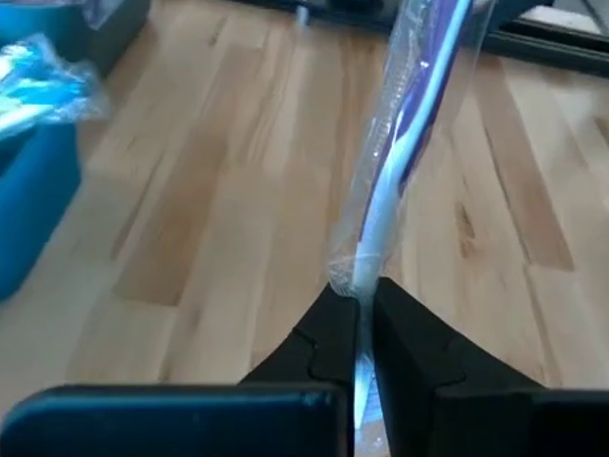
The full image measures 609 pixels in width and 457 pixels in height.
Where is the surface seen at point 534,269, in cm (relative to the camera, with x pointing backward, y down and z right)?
(-29.6, 2.9, 16.3)

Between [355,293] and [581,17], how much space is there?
0.67 m

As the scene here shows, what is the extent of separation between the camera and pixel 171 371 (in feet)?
0.72

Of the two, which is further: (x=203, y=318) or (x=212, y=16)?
(x=212, y=16)

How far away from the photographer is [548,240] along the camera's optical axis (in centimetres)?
31.6

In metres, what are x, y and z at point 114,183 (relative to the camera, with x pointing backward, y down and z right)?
(-0.292, -0.030, -0.127)

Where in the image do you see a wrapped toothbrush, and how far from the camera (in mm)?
(405, 147), 100 mm

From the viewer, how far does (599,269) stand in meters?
0.30

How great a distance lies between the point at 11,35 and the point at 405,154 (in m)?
0.29

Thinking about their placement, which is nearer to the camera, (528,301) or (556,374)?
(556,374)

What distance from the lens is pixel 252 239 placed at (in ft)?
0.92

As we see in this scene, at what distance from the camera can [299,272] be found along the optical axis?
26.9 centimetres

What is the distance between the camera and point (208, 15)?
0.45 metres

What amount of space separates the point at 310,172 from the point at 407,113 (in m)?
0.23

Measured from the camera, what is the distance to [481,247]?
0.30 m

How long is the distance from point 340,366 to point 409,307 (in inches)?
1.09

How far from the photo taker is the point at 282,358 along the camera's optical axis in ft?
0.21

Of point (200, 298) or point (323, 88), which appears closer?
point (200, 298)
